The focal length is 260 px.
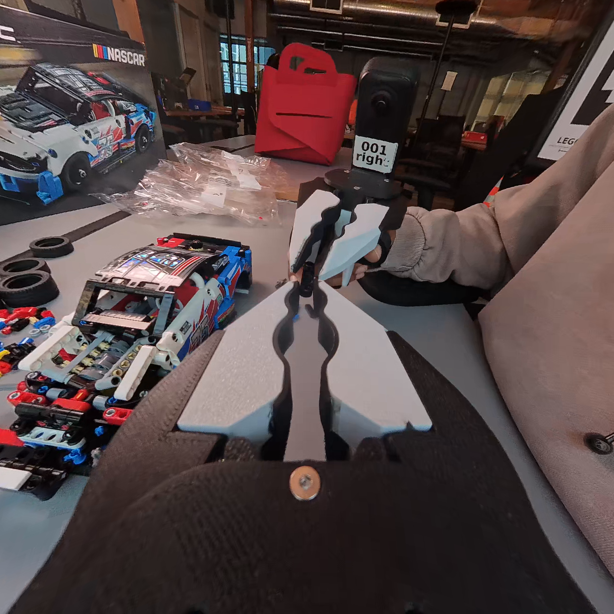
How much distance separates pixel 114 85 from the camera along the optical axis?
468 millimetres

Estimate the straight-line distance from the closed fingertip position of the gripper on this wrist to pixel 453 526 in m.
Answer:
0.123

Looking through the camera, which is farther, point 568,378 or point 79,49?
point 79,49

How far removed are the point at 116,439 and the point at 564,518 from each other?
26.0 centimetres

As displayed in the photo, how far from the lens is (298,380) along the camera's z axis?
0.766ft

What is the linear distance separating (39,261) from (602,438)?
0.553 m

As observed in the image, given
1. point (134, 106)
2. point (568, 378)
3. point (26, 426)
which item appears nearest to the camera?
point (26, 426)

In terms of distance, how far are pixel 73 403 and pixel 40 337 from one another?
12.5 cm

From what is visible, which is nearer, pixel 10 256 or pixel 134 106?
pixel 10 256

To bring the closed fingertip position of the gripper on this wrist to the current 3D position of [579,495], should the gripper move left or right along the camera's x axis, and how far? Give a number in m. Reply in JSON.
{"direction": "right", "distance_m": 0.173}

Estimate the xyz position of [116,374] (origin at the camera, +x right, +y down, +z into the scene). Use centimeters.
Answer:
(-13.3, 4.7, 17.9)

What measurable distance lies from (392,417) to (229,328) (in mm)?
63

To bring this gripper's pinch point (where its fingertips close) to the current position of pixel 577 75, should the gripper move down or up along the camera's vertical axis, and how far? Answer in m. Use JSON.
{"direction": "up", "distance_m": 0.458}

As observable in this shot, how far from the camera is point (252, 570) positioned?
4.0cm

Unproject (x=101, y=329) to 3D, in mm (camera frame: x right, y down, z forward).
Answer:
(-164, 18, 206)

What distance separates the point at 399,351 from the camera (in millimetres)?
87

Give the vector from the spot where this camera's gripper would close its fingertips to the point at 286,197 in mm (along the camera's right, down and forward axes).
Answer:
(-52, -260, 492)

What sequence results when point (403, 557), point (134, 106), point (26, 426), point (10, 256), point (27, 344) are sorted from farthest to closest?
point (134, 106), point (10, 256), point (27, 344), point (26, 426), point (403, 557)

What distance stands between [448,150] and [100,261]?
14.844 feet

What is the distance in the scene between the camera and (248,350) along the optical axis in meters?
0.087

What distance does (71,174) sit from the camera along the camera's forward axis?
45.6cm

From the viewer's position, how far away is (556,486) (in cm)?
17.5

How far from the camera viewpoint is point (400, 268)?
1.141 ft

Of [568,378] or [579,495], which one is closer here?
[579,495]

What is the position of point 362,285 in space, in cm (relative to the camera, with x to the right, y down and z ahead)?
(8.0, -3.1, 37.4)

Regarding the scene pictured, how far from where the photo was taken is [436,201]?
3.465 metres

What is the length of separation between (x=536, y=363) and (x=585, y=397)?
0.134ft
